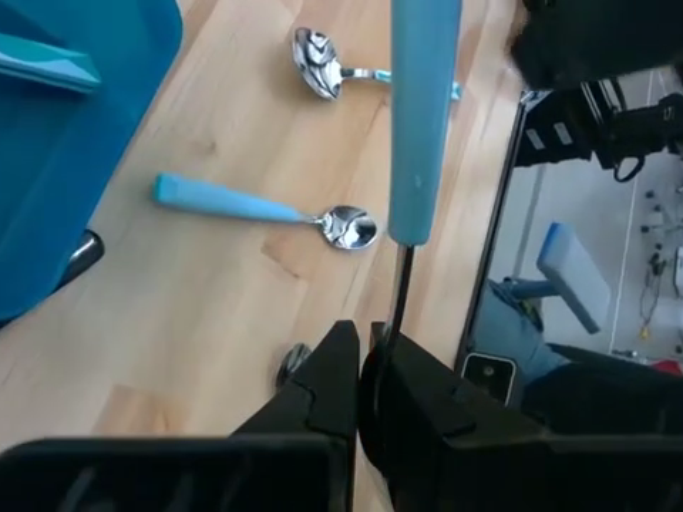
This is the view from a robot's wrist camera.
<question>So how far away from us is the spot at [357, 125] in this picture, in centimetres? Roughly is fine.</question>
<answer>32</answer>
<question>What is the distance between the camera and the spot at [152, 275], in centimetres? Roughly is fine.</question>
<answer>22</answer>
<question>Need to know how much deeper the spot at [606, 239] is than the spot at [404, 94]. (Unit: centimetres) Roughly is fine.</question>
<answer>312</answer>
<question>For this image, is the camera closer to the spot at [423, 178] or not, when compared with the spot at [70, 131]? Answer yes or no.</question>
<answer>yes</answer>
